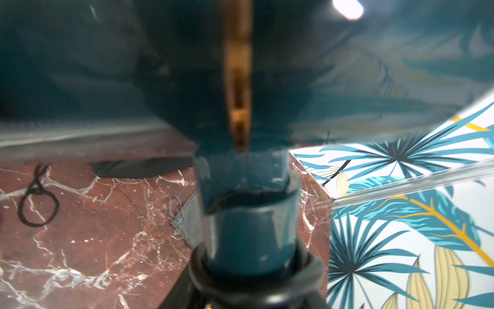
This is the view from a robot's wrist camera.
What's the horizontal offset of the grey cloth pouch at (x=186, y=222) from the tool tip in this view? No need to be exact.
Answer:
Left by 0.12 m.
Find the depth of the grey cloth pouch at (x=186, y=222). No need to be exact.
Answer:
0.35 m.
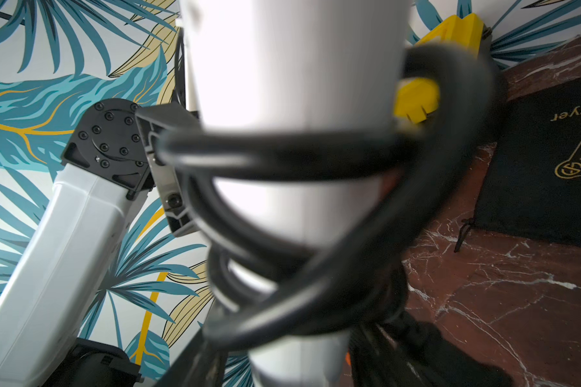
What's the horizontal offset of the black pouch at (x=541, y=184) from the tool tip in this view? No need to be exact.
Answer:
Right by 0.36 m.
Find the depth of the black pouch at (x=541, y=184). No need to be exact.
Answer:
0.31 m.
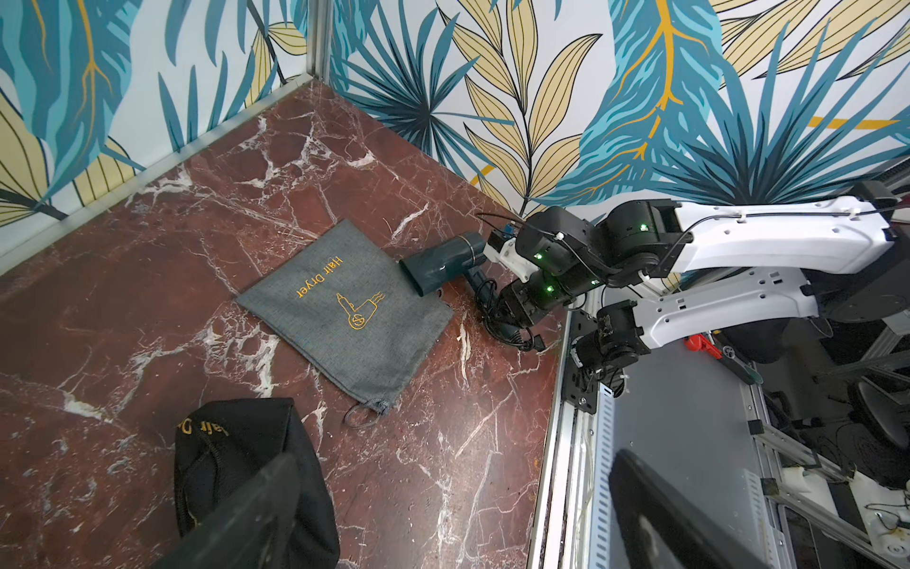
What's the horizontal offset of the grey pouch at (x=339, y=301) from the tool tip in this view? No need to be exact.
Answer:
Left by 0.18 m.
Find the depth of the black pouch at (x=232, y=435). No need to be exact.
Answer:
0.29 m.
